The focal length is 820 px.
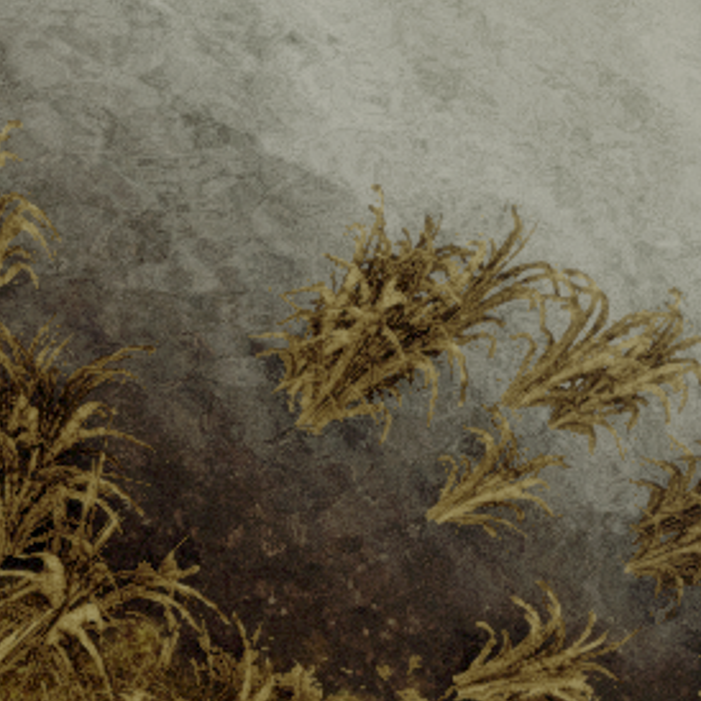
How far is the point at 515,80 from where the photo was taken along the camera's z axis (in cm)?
908

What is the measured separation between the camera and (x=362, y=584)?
547cm

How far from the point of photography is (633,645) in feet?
20.2

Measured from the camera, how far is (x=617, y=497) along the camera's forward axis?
683 centimetres

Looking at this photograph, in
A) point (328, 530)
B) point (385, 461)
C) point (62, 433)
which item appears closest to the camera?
point (62, 433)

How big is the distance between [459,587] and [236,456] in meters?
1.84

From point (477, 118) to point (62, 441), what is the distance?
19.2 ft

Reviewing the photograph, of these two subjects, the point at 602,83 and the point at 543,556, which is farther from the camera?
the point at 602,83

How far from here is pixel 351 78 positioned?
7.97 meters

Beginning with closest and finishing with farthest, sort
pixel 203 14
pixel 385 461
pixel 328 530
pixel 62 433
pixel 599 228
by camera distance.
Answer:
pixel 62 433 → pixel 328 530 → pixel 385 461 → pixel 203 14 → pixel 599 228

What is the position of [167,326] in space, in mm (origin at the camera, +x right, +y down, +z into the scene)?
(-1318, -151, 5799)

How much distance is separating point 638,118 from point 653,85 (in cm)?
77

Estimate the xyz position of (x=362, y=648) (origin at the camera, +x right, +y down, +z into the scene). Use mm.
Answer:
(63, 1970, 5243)

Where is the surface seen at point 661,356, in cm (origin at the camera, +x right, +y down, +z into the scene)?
(215, 7, 583)

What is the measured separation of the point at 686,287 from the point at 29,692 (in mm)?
7187

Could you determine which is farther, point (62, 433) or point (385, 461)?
point (385, 461)

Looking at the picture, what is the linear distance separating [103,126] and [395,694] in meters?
4.71

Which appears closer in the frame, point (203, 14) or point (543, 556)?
point (543, 556)

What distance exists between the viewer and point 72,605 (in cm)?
387

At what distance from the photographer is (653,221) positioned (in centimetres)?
892

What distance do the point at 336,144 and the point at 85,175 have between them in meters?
2.33

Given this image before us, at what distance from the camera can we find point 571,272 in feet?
19.0

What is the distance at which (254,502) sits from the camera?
17.8 feet
